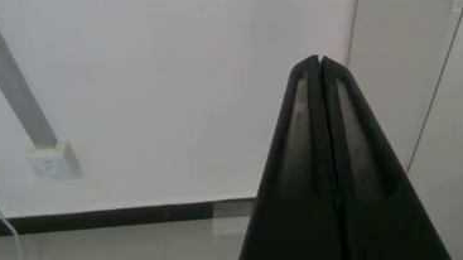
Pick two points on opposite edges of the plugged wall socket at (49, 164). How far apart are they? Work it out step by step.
Actual span ≈ 8.0 cm
Opposite edges: (34, 169), (74, 157)
Span in the image = sqrt((74 - 34)^2 + (169 - 157)^2) = 42 px
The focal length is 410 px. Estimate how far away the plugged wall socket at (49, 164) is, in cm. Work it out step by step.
Depth = focal length * actual span / span in the image = 410 * 8.0 / 42 = 78.1 cm
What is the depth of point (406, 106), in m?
0.499
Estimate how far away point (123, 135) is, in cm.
82.1
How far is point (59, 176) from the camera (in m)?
0.843
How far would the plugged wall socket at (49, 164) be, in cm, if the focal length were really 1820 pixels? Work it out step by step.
Depth = focal length * actual span / span in the image = 1820 * 8.0 / 42 = 346.7 cm
